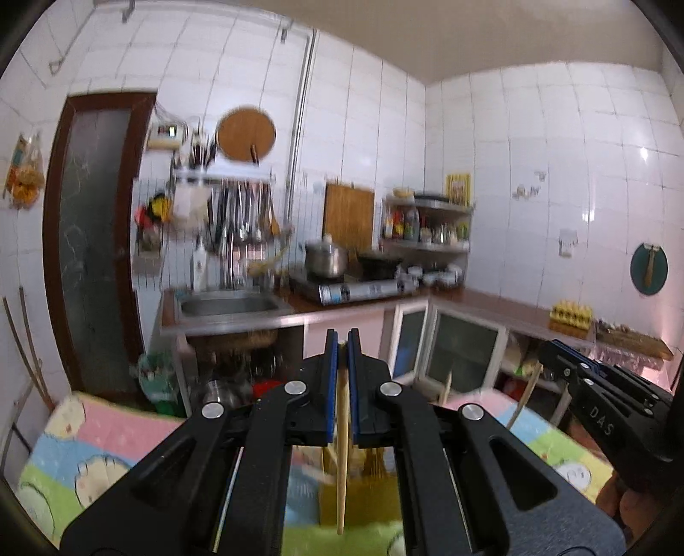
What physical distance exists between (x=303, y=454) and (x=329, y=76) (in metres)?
2.10

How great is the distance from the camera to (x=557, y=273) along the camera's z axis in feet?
4.54

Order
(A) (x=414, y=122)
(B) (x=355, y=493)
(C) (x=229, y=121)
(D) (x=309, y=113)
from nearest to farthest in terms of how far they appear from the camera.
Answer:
(B) (x=355, y=493) → (C) (x=229, y=121) → (D) (x=309, y=113) → (A) (x=414, y=122)

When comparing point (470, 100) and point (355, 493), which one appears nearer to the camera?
point (355, 493)

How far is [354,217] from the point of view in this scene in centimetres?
187.0

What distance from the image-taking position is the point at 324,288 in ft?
4.11

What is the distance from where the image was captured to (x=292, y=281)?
4.818 feet

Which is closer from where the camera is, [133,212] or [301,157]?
[133,212]

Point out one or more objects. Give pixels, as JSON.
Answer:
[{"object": "pastel patchwork cloth", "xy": [98, 445]}, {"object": "wooden chopstick", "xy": [342, 449]}]

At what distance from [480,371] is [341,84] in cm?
218.0

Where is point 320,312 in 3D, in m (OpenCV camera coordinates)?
(-0.095, 0.178, 1.155)

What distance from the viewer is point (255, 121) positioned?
4.328 ft

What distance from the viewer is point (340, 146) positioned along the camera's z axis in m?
1.72

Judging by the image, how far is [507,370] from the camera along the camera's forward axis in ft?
4.04

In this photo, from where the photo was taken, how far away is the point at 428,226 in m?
2.06

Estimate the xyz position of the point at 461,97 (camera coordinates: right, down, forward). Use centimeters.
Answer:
(109.4, -159.7, 184.9)

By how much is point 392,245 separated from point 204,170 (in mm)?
1486

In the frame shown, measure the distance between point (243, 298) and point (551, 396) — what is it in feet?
6.13
